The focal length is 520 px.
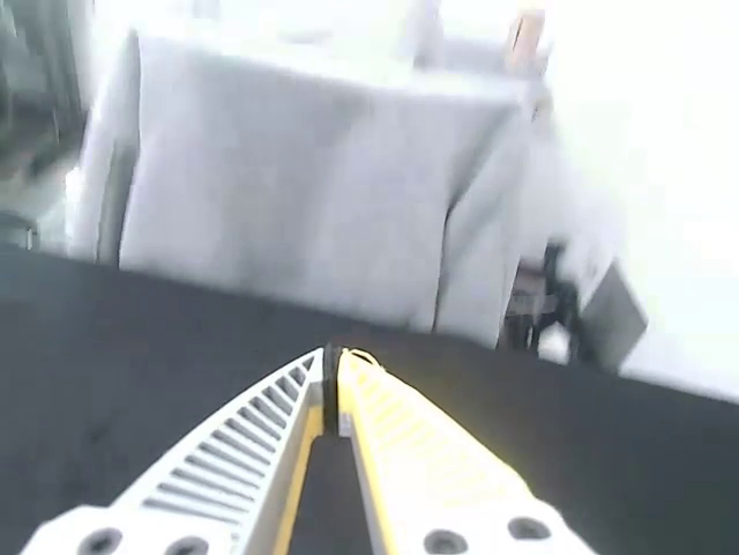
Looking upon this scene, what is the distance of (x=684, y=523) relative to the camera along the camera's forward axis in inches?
19.69

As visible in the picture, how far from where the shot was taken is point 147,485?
0.266 ft

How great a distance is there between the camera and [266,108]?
629 mm

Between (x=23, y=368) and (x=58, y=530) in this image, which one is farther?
(x=23, y=368)

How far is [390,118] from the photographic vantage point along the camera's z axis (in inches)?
24.98

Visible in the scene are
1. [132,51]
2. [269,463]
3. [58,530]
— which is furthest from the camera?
[132,51]

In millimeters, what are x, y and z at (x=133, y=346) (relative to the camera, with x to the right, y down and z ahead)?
(-235, 79, 553)

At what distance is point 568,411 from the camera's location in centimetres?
59.7

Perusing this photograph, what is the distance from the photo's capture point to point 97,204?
67.7cm

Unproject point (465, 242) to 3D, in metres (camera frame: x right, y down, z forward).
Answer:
(0.148, -0.039, 0.714)

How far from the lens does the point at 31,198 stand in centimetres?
205.7

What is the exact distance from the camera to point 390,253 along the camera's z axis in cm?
72.5

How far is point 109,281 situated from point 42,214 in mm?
1632

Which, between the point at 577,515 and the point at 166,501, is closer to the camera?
the point at 166,501

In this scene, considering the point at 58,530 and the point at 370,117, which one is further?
the point at 370,117

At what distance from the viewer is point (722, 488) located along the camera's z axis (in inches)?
21.42

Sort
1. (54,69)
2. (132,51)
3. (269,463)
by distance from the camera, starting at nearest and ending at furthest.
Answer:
(269,463) → (132,51) → (54,69)

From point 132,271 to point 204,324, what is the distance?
133 millimetres

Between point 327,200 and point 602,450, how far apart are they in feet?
1.42

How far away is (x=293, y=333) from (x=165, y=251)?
0.23 m

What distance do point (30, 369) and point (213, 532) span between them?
52.8 cm

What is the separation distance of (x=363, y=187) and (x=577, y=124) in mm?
1063

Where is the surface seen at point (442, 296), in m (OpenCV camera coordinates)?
(0.124, 0.037, 0.761)
